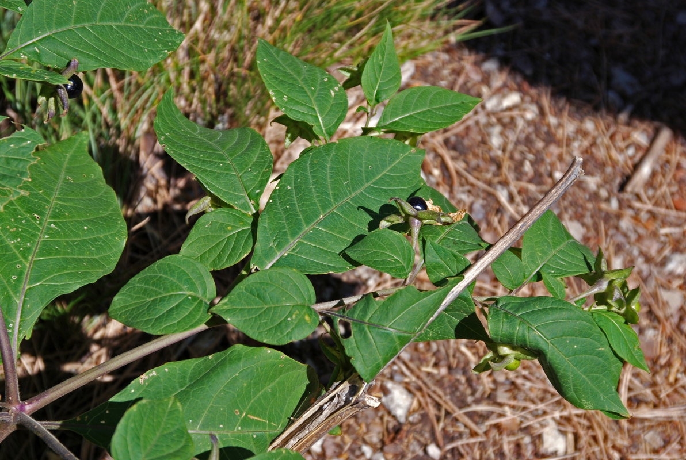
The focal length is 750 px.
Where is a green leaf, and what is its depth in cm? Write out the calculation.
Pixel: (332, 202)
Endpoints: (253, 264), (407, 145)
Size in the image = √((407 − 253)² + (264 − 145)²) = 195 px
Real size ≈ 13.5 cm
Depth = focal length × real size / size in the image = 750 × 13.5 / 195 = 51.9 cm
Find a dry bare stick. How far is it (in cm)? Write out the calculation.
Pixel: (357, 387)
Endpoints: (269, 448), (582, 160)
Size in the image = √((582 − 269)² + (448 − 160)²) = 425 px
Real size ≈ 27.8 cm
Depth = focal length × real size / size in the image = 750 × 27.8 / 425 = 49.1 cm
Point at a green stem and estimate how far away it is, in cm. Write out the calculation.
Pixel: (353, 299)
Endpoints: (313, 307), (403, 286)
Size in the image = √((403 − 313)² + (307 − 286)²) = 92 px
Real size ≈ 6.2 cm
Depth = focal length × real size / size in the image = 750 × 6.2 / 92 = 50.5 cm
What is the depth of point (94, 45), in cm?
52.0
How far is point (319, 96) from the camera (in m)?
0.553
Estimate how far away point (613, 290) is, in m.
0.534
